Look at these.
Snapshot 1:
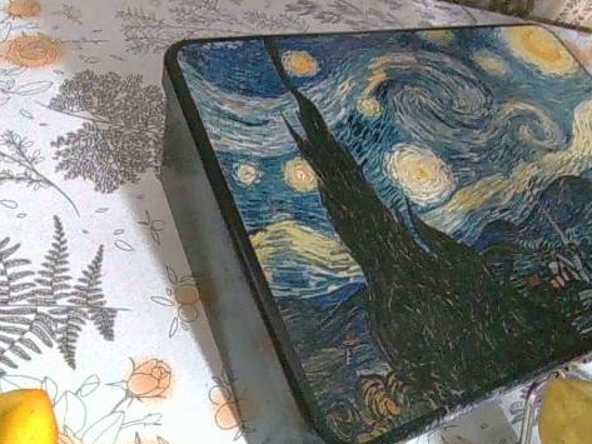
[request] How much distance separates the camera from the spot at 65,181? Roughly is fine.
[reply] 0.25 meters.
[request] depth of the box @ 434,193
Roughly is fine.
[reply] 0.20 meters.
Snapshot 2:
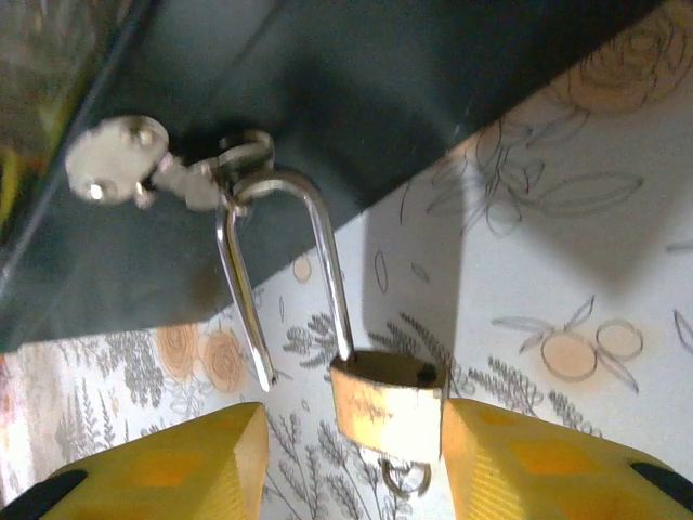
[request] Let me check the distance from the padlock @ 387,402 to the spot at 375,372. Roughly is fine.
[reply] 0.01 meters.
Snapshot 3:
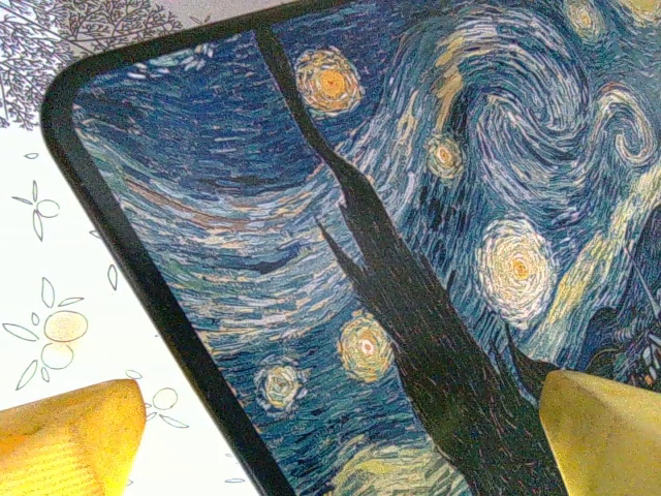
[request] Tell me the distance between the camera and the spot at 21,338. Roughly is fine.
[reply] 0.13 meters.
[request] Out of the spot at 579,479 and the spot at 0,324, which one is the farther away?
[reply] The spot at 0,324.
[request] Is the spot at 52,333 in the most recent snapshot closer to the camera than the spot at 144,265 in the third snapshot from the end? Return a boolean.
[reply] True
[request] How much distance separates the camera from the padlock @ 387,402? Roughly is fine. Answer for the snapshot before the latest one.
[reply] 0.10 meters.
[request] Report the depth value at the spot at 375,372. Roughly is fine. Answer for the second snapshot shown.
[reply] 0.11 meters.
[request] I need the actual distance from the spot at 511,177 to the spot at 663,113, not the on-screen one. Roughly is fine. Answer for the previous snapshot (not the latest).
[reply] 0.03 meters.
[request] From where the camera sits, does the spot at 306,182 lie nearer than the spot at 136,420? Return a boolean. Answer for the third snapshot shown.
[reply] False
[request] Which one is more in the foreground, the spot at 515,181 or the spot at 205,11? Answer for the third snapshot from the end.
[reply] The spot at 515,181.
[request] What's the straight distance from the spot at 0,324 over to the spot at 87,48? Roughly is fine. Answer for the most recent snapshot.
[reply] 0.11 meters.
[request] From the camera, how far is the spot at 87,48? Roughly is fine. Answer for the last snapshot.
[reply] 0.15 meters.
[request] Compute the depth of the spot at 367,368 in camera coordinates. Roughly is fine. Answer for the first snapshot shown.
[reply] 0.16 meters.
